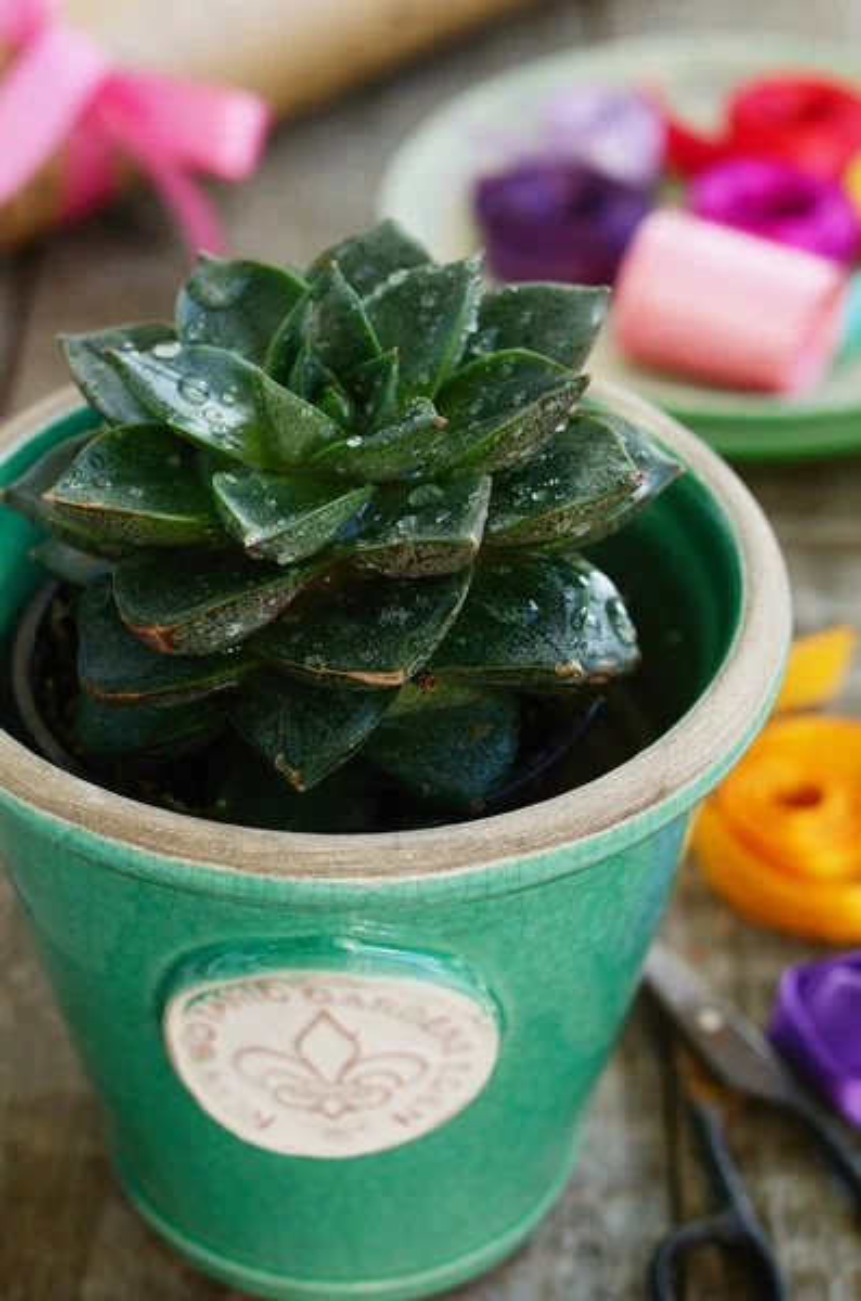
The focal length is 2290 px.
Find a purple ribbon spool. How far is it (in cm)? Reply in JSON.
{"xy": [558, 222], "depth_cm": 51.5}
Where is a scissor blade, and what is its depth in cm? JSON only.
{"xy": [716, 1031], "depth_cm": 37.1}
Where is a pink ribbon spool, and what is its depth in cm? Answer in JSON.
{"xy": [727, 306], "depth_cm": 48.6}
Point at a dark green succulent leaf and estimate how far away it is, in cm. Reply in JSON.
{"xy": [365, 629], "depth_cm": 28.0}
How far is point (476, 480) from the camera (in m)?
0.280
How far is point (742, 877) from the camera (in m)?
0.398
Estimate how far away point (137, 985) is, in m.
0.298
